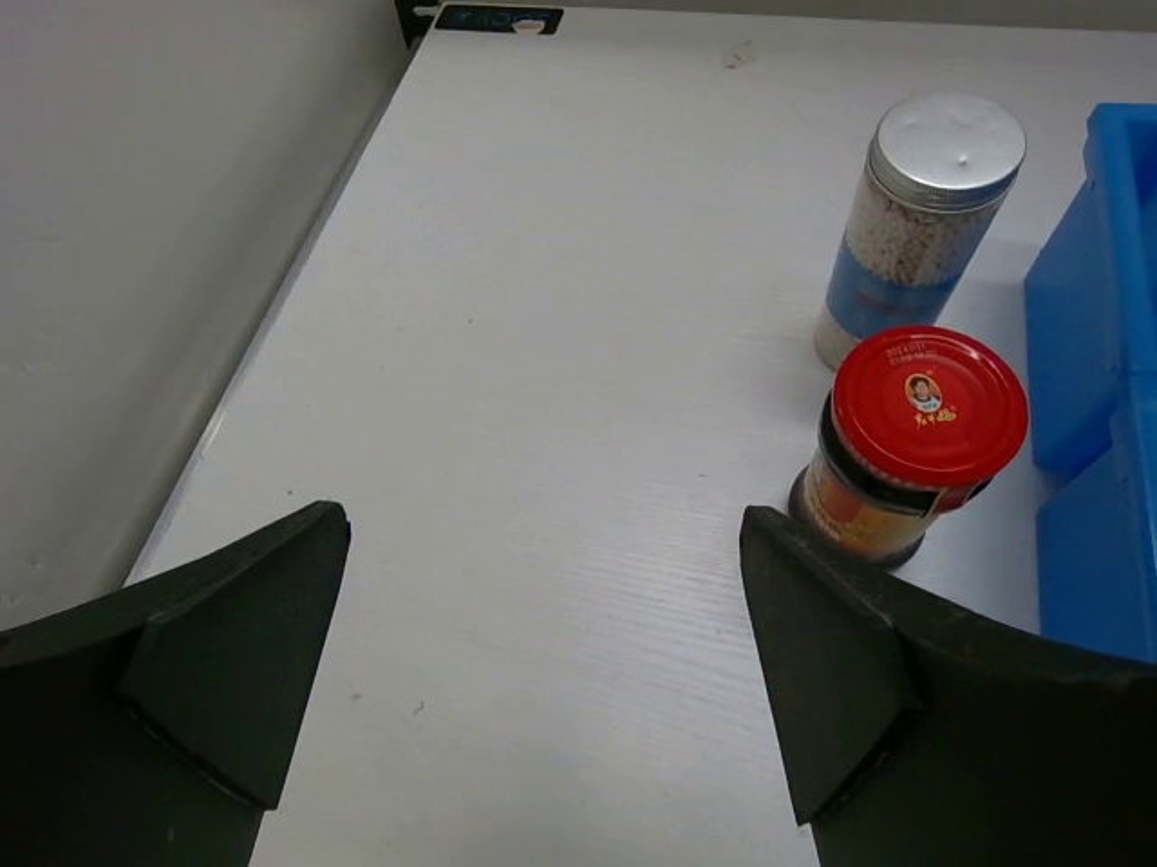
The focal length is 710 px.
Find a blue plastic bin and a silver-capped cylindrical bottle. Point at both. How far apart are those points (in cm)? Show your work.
Blue plastic bin: pixel (1091, 288), depth ≈ 32.7 cm
Silver-capped cylindrical bottle: pixel (946, 152), depth ≈ 28.6 cm
Gap in the image plane ≈ 10.1 cm
Depth gap = 32.7 - 28.6 = 4.1 cm
Total distance = sqrt(gap in the image plane^2 + depth gap^2) = sqrt(10.1^2 + 4.1^2) = 10.9 cm
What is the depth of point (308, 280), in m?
0.502
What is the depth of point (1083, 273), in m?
0.338
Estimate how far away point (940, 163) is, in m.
0.284
